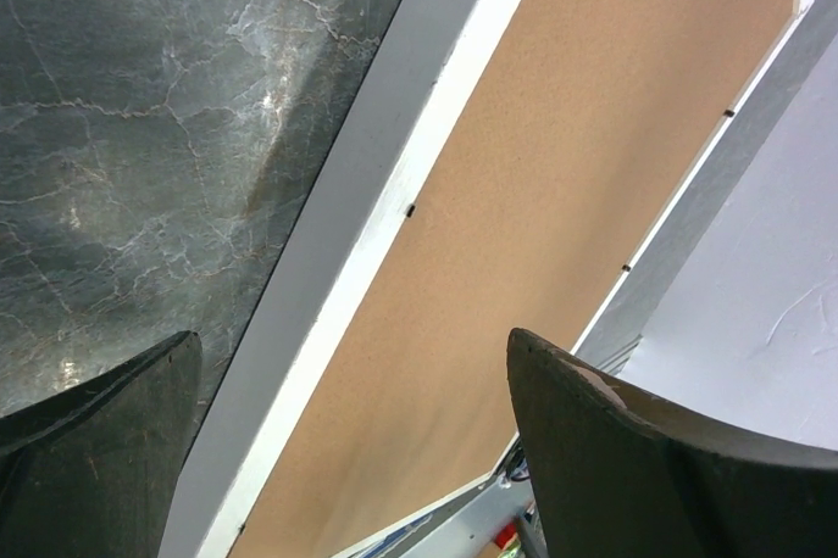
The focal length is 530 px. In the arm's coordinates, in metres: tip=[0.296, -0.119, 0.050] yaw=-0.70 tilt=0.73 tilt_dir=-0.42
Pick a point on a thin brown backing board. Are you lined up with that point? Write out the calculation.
Thin brown backing board: pixel (628, 55)
Going straight down, the gripper lands at: (290, 287)
Gap right in the image ≈ 0.183 m
Gap up in the image ≈ 0.034 m
Image right, in the arm's axes = (cos(yaw), sin(yaw)) = (cos(-0.70), sin(-0.70)) = (0.765, -0.644)
Image up, in the arm's axes = (-sin(yaw), cos(yaw)) = (0.644, 0.765)
Move = gap right × image right + gap up × image up = 0.183 × (0.765, -0.644) + 0.034 × (0.644, 0.765) = (0.162, -0.092) m
Target = tip + move = (0.296, -0.119) + (0.162, -0.092) = (0.458, -0.211) m
Distance to move = √(0.162² + (-0.092)²) = 0.186 m
Lined up (within 0.02 m)? 0.186 ≥ 0.02, so no
